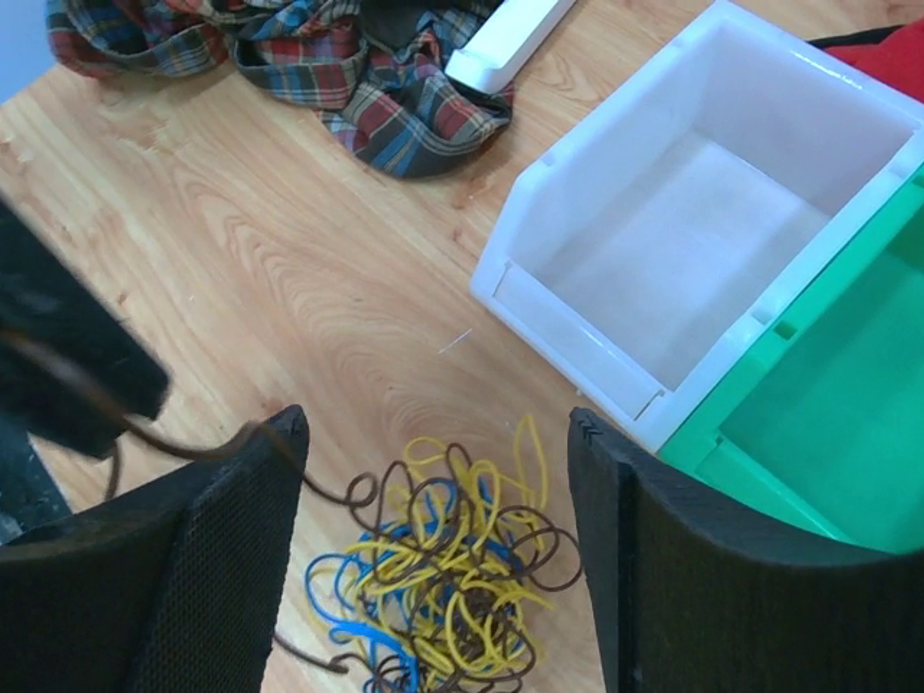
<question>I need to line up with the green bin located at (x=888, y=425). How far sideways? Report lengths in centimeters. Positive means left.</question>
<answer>-20.5</answer>
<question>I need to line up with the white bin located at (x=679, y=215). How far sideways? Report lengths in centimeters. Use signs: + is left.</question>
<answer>-12.5</answer>
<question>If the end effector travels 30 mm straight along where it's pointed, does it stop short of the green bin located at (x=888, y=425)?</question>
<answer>yes</answer>
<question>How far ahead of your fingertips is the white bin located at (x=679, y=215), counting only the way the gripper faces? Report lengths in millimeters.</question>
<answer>195</answer>
